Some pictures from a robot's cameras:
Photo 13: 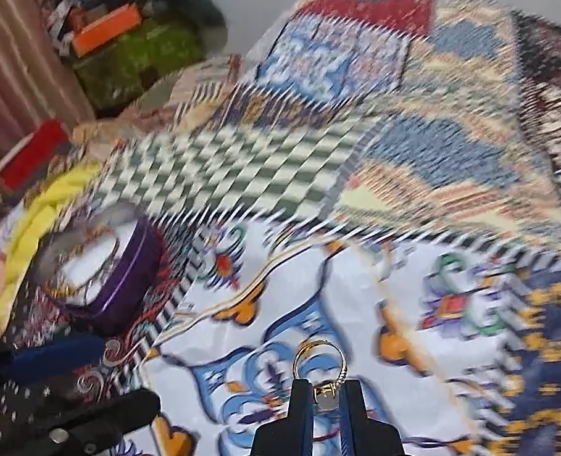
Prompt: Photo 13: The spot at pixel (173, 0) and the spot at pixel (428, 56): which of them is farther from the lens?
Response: The spot at pixel (173, 0).

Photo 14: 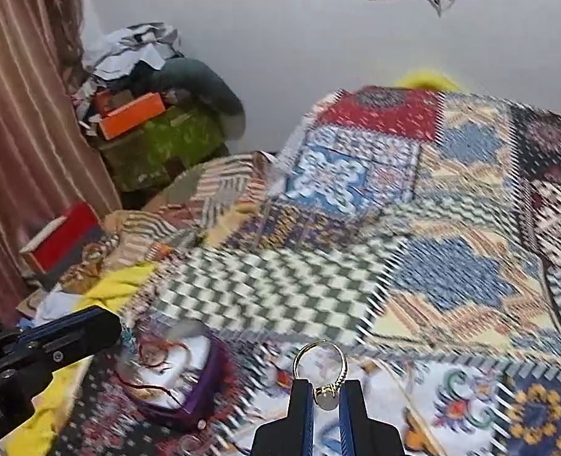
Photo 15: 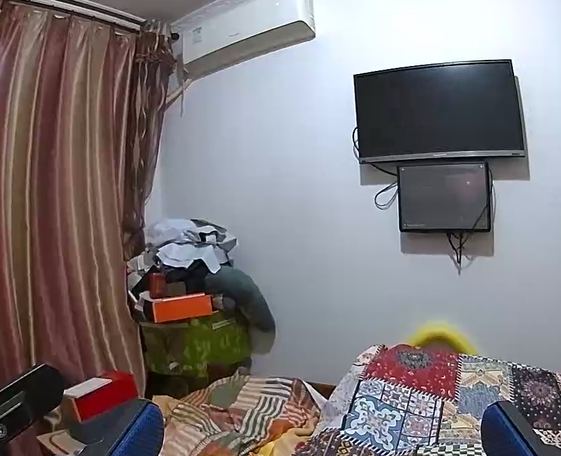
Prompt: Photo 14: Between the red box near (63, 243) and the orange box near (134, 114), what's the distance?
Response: 63.2cm.

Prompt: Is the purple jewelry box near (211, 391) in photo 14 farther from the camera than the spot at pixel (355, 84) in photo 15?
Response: No.

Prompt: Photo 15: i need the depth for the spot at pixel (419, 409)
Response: 75.9cm.

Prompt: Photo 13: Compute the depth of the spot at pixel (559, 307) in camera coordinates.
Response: 15.0cm.

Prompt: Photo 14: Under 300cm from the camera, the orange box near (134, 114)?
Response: Yes.

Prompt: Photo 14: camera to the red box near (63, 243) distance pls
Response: 112.5cm.

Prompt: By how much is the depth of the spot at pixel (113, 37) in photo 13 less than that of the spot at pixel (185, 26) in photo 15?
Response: 101.1cm.

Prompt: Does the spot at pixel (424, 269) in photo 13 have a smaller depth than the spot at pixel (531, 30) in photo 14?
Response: Yes.

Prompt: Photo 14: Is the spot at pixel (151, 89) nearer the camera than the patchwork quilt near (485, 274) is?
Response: No.

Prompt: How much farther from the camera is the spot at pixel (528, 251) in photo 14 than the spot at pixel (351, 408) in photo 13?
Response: 31.2cm.

